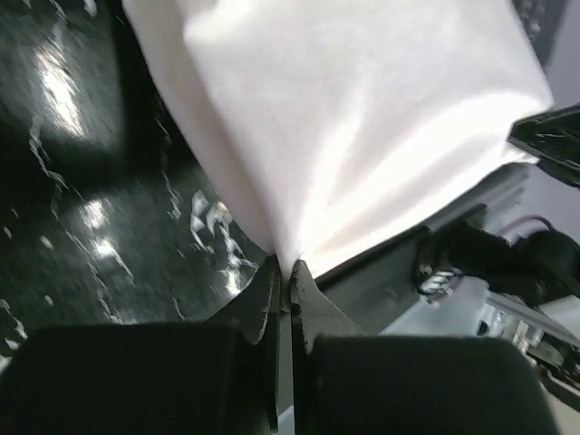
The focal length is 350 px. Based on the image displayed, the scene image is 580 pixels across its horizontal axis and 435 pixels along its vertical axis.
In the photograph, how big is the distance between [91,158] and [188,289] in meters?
0.10

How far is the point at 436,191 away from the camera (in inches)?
7.95

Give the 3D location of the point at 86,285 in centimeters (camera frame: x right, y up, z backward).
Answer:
(-10.5, -3.3, -17.9)

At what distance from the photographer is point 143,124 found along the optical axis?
0.17m

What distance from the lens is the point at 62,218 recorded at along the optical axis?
6.35 inches

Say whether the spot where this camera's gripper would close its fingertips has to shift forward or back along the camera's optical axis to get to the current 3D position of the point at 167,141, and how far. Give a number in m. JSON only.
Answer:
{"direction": "forward", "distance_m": 0.034}

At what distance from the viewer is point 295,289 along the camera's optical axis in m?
0.10

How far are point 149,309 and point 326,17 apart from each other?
0.621 feet

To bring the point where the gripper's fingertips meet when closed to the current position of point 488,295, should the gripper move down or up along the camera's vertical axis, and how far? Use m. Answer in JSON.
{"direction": "down", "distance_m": 0.150}

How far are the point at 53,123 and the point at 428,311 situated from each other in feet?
1.77

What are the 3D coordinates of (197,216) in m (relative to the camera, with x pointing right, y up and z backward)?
(-0.056, 0.003, -0.210)

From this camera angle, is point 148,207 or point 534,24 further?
point 534,24

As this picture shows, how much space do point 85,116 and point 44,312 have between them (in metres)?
0.10

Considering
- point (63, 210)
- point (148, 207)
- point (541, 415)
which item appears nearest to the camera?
point (541, 415)

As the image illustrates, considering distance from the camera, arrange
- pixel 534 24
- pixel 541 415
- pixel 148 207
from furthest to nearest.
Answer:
pixel 534 24 → pixel 148 207 → pixel 541 415

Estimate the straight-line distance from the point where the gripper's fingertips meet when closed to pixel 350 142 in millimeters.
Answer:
65

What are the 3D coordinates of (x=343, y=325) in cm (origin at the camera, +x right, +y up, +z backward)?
(1.2, -2.3, -7.8)

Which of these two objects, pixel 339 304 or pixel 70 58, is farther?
pixel 339 304

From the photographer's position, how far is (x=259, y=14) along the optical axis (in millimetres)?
160

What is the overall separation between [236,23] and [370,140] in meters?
0.08

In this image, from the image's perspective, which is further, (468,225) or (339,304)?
(468,225)

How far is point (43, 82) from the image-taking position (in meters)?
0.14

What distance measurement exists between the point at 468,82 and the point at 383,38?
6.8 cm

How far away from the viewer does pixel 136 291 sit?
0.20 m

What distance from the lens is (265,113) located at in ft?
0.48

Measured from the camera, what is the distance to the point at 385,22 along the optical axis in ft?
0.66

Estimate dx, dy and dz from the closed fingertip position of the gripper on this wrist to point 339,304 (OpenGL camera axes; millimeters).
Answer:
(50, -64, -206)
